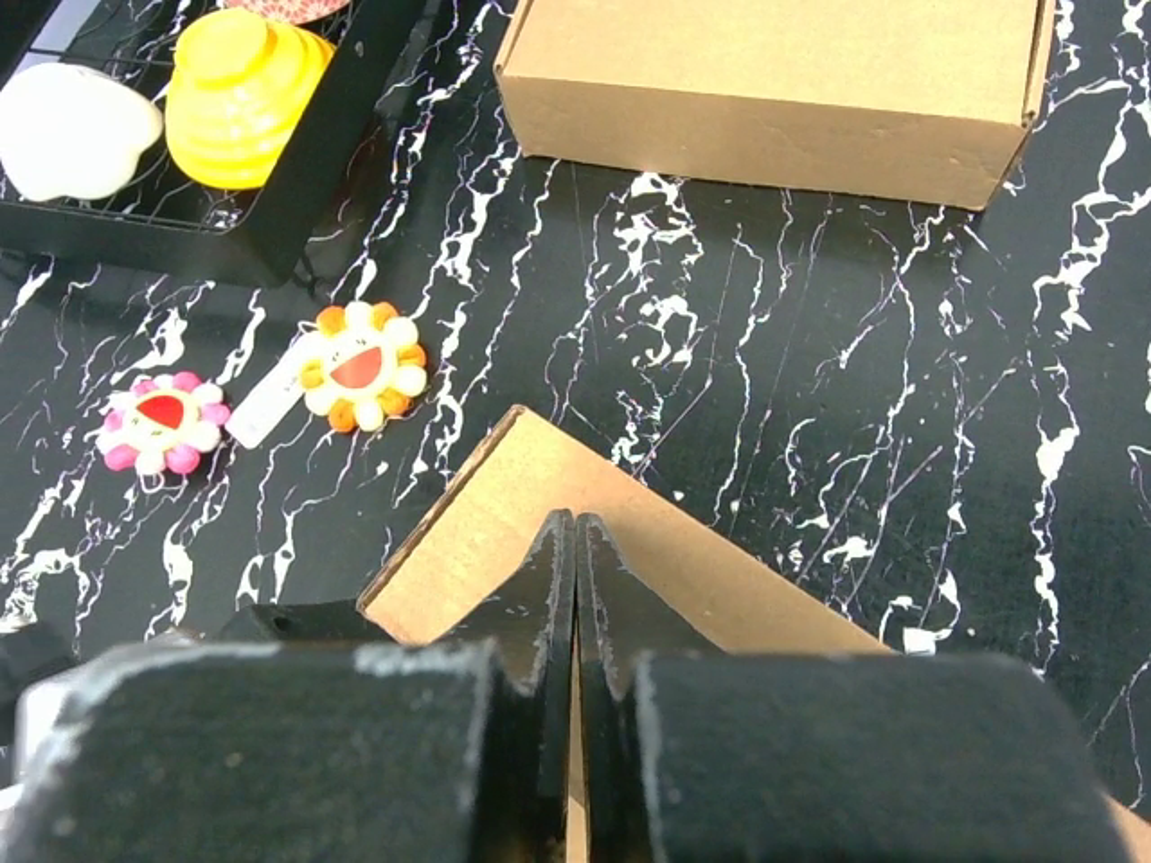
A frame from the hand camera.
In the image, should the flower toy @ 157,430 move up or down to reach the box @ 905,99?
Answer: Up
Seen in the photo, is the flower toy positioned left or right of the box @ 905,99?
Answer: Left
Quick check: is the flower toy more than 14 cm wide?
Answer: No
